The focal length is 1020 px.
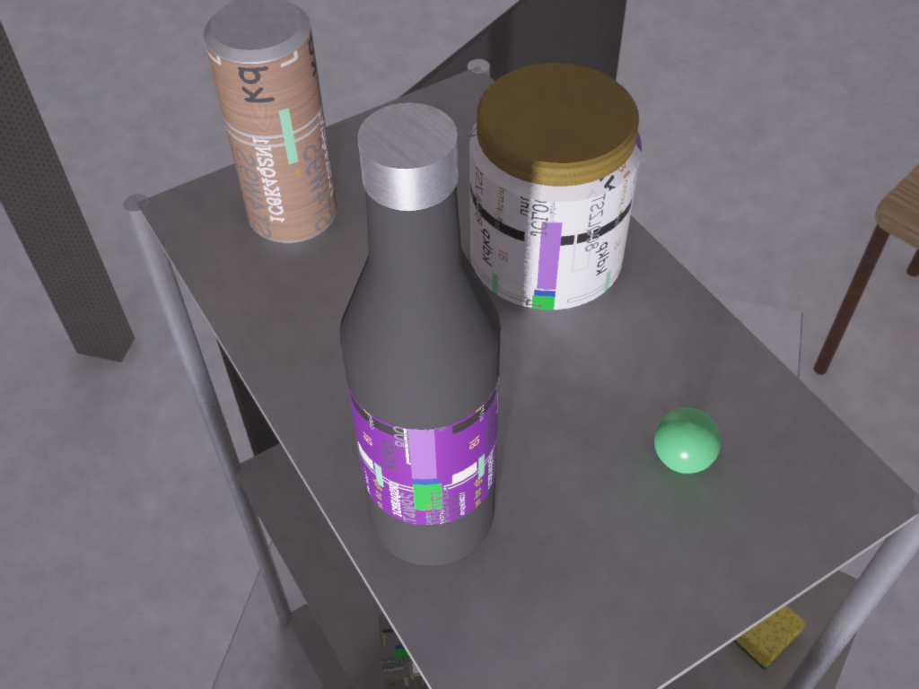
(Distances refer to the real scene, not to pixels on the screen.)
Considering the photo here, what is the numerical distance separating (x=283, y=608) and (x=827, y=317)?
155.3 centimetres

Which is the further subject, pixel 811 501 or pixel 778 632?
pixel 778 632

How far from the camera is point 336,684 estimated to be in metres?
1.064

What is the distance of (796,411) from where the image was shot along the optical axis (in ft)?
1.714

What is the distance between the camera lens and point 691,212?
2.432 meters

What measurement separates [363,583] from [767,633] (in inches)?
19.40

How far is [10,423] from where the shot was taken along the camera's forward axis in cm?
208.2

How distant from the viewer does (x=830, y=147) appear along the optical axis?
2566 mm

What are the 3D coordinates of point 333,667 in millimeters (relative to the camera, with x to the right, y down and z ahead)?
(-133, 340, 1075)

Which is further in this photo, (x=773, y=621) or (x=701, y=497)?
(x=773, y=621)

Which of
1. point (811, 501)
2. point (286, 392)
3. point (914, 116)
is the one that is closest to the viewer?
point (811, 501)

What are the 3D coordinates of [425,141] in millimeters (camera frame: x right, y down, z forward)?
(-10, -61, 306)

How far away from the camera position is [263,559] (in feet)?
3.238

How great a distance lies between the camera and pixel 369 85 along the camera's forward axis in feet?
8.975

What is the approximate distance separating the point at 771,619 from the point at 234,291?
74.9 centimetres

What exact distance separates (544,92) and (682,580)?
24.6cm

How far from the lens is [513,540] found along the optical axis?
0.479m
